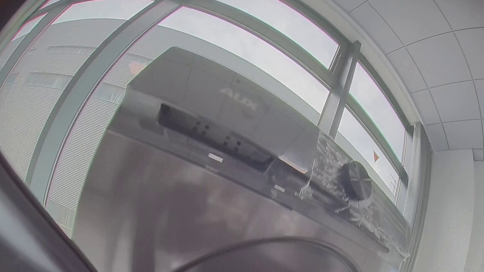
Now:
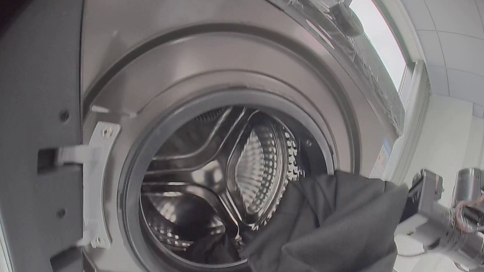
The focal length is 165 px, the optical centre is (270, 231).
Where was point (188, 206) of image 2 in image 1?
out of view
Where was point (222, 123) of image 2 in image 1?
hidden
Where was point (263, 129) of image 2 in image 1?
hidden
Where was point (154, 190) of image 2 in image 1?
out of view
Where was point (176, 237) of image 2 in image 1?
out of view
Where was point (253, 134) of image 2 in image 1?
hidden
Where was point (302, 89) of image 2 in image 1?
out of view
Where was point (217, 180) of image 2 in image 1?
out of view
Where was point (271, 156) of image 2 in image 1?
hidden
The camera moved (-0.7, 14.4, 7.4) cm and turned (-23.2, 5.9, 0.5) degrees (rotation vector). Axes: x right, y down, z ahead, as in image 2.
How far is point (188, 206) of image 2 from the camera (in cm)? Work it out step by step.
Match in image 1: out of view, so can't triangulate
Depth by eye ≈ 45.2 cm
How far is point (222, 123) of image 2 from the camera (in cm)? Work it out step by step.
Match in image 1: hidden, so can't triangulate
Depth by eye ≈ 38.2 cm
